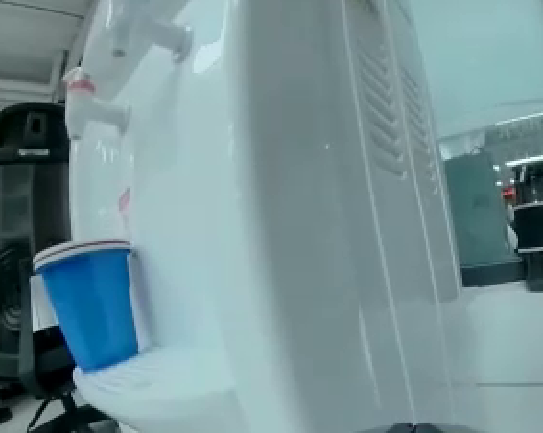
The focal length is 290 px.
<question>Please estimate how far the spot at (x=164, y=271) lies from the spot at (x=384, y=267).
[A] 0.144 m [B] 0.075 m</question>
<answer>A</answer>
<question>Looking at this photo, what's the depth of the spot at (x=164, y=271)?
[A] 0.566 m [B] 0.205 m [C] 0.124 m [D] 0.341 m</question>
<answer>B</answer>
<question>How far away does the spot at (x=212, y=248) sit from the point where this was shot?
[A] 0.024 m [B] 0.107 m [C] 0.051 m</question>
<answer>B</answer>
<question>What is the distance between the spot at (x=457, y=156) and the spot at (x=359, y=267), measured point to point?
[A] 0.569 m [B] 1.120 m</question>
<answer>B</answer>
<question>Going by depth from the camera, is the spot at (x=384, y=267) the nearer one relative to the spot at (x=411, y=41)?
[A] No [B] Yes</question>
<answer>B</answer>
